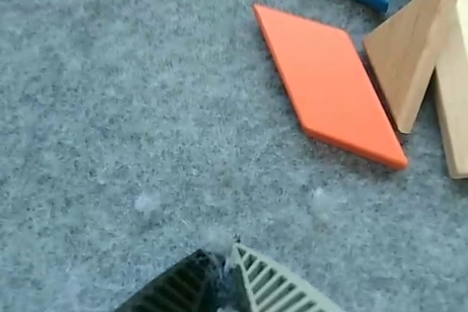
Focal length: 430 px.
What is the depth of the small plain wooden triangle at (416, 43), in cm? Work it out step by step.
True span ≈ 2.2 cm
Edge pixels: (376, 28), (439, 52)
Span in pixels = √((439 − 376)² + (52 − 28)²) = 67 px
Depth = focal length × true span / span in pixels = 430 × 2.2 / 67 = 14.1 cm
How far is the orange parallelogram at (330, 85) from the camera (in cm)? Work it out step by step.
True span ≈ 2.5 cm
Edge pixels: (293, 103), (365, 70)
Span in pixels = √((365 − 293)² + (103 − 70)²) = 79 px
Depth = focal length × true span / span in pixels = 430 × 2.5 / 79 = 13.6 cm
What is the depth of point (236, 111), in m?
0.157
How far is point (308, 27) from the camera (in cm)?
14.7
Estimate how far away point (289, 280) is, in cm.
11.0
